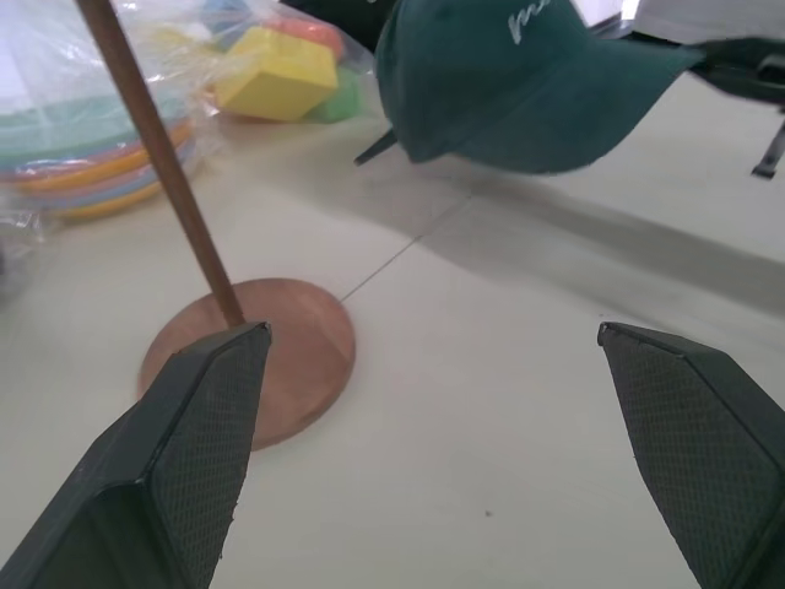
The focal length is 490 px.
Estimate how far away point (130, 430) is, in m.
0.06
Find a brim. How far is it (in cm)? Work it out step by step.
Position in the image: (557, 128)
Edge pixels: (556, 74), (610, 150)
Size in the image = √((610 − 556)² + (150 − 74)²) = 93 px
True size ≈ 5.8 cm
Distance = focal length × true size ÷ size in the image = 490 × 5.8 ÷ 93 = 30.6 cm
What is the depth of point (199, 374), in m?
0.07
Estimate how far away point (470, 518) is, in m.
0.23
